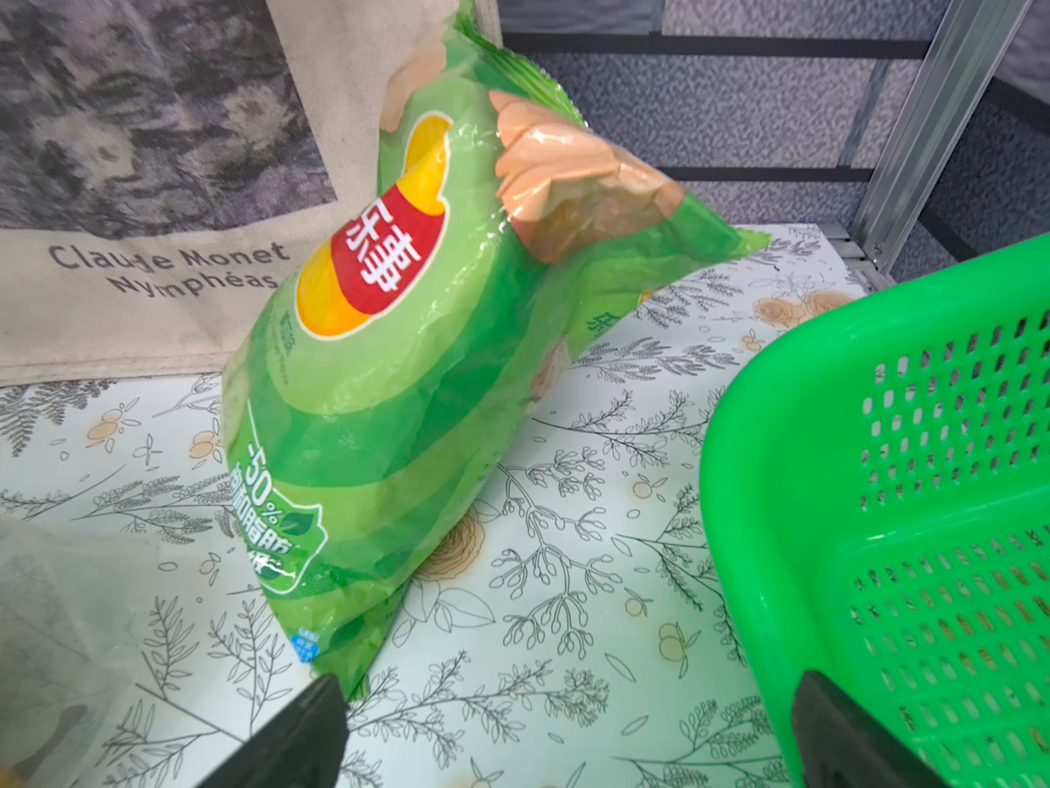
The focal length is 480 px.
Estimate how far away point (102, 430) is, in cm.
24.6
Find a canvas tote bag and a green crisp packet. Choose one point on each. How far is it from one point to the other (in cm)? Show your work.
Canvas tote bag: pixel (97, 308), depth ≈ 25.7 cm
Green crisp packet: pixel (421, 396), depth ≈ 14.1 cm
Gap across the image ≈ 21.7 cm
Depth gap = 25.7 − 14.1 = 11.6 cm
Distance = √(gap across the image² + depth gap²) = √(21.7² + 11.6²) = 24.6 cm
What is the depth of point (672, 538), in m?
0.212
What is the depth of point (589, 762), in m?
0.160
